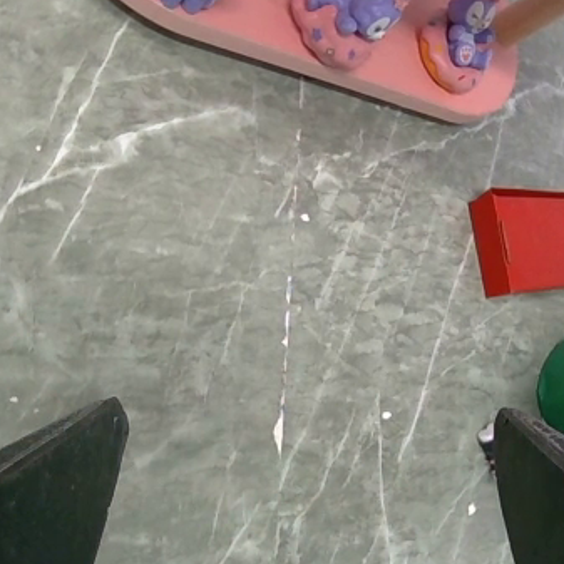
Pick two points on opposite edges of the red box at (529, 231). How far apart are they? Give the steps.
Physical span ≈ 8.6 cm
Edge pixels: (523, 189), (539, 290)
Span in pixels = √((539 − 523)² + (290 − 189)²) = 102 px
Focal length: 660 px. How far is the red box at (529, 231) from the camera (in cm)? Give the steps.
Distance = focal length × physical span / span in pixels = 660 × 8.6 / 102 = 55.6 cm
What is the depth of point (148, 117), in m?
0.37
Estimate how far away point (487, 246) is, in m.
0.53
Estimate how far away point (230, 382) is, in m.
0.38
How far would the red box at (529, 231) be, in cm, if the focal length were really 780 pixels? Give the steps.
Distance = focal length × physical span / span in pixels = 780 × 8.6 / 102 = 65.8 cm
